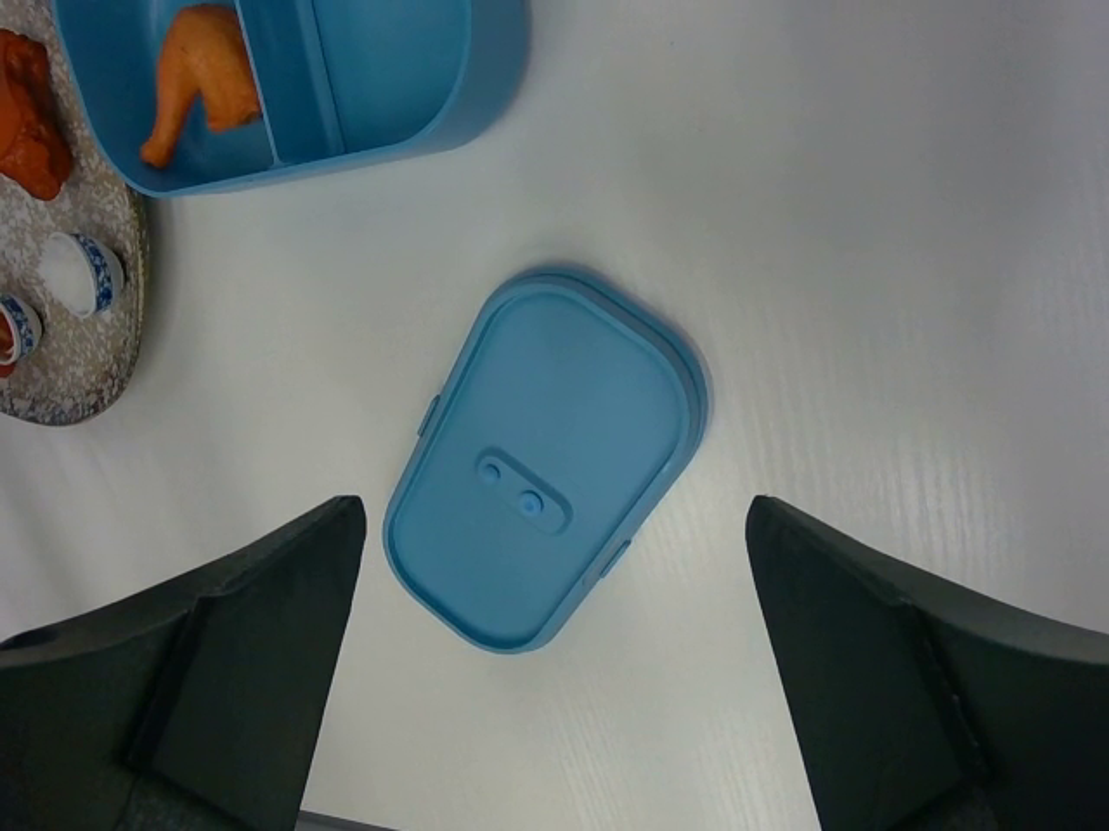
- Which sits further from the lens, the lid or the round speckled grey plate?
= round speckled grey plate
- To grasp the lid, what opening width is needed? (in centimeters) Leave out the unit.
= 9.8
